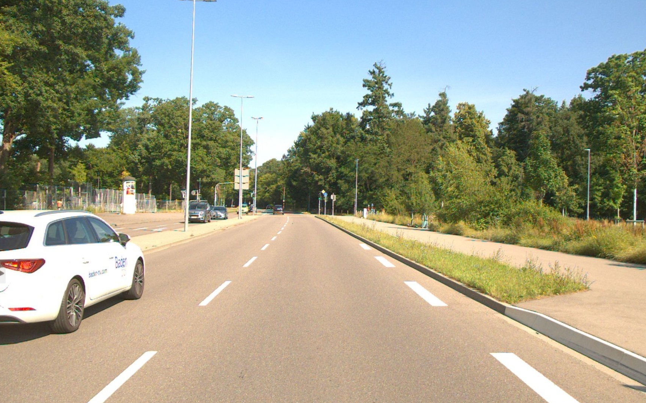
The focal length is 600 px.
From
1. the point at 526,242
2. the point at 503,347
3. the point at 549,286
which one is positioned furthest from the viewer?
the point at 526,242

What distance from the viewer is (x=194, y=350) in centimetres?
645

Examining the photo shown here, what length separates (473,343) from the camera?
263 inches

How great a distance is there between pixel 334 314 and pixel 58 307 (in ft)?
12.3

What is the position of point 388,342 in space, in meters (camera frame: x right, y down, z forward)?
(0.74, 1.53, 6.81)

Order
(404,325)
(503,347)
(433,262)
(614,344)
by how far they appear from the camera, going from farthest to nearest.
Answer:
(433,262) → (404,325) → (503,347) → (614,344)

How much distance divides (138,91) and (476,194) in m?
36.9

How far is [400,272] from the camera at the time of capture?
13.9 metres

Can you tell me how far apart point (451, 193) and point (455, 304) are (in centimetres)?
3051

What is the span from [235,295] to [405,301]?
9.56 feet

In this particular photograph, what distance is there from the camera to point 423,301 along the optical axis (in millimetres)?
9732

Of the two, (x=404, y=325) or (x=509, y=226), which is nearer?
(x=404, y=325)

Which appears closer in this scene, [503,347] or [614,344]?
[614,344]

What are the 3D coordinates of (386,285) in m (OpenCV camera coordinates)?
(1.23, 1.55, 11.65)

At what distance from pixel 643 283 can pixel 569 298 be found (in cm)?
352

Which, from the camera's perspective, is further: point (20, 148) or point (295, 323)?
point (20, 148)

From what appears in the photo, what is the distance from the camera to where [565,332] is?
696 centimetres

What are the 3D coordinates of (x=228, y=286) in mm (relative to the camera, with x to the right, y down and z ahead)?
(-1808, 1553, 11477)

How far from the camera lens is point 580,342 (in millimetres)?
6563

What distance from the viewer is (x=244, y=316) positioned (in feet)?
27.6

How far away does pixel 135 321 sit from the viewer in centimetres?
806

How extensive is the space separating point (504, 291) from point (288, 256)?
9.78 meters

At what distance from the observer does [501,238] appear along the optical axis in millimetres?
27643
